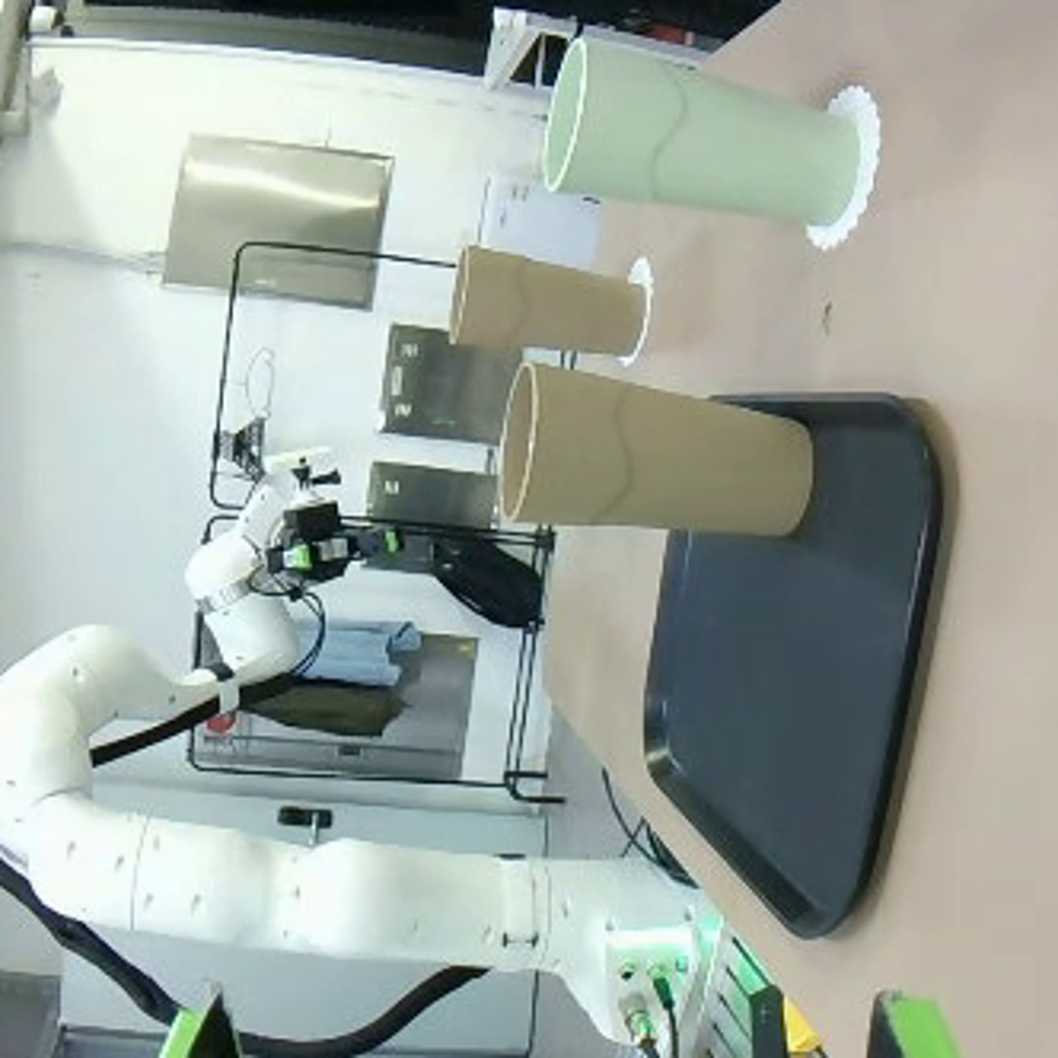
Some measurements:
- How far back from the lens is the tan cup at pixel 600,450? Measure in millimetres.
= 563
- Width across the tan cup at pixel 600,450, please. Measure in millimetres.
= 70
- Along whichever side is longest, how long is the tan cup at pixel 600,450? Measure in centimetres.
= 17
